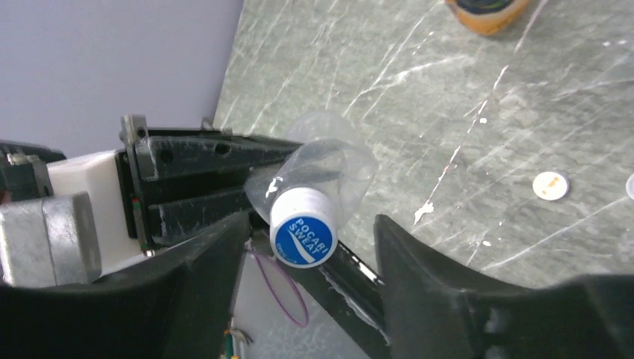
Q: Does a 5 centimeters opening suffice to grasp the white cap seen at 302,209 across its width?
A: Yes
